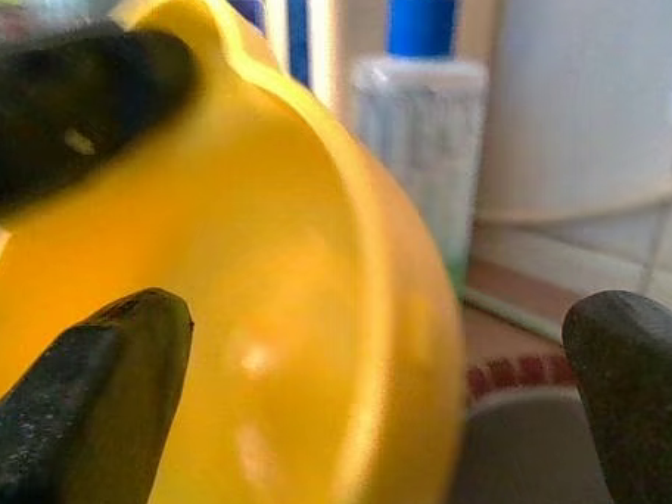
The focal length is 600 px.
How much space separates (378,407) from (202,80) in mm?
84

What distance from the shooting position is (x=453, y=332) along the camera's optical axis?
98mm

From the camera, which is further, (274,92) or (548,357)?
(548,357)

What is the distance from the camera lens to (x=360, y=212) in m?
0.09

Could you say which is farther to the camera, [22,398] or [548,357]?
[548,357]

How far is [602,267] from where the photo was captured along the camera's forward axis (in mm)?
401

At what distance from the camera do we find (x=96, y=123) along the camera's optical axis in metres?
0.12

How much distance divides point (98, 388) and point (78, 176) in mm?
68

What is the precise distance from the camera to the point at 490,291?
1.390 feet

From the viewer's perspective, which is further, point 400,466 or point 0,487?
point 400,466

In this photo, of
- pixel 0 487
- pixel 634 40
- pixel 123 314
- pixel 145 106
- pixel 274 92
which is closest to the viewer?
pixel 0 487

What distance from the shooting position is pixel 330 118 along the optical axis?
95mm

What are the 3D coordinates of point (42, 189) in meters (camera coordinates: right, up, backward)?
(-0.057, 0.012, -0.114)

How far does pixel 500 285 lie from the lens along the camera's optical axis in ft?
1.42

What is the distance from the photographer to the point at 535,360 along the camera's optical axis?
1.164 ft

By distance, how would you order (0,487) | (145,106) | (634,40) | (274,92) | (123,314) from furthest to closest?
(634,40), (145,106), (274,92), (123,314), (0,487)

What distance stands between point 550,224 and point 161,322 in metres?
0.37

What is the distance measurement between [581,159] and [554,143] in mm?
21

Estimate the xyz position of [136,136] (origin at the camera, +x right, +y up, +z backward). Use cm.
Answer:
(-4.3, 2.5, -12.8)

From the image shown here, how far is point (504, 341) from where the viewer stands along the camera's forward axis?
37.2 cm

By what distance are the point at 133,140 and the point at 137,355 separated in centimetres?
6.7

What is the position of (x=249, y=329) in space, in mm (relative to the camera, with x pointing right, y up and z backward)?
(-24, -21, -164)

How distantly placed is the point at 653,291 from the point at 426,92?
231 mm
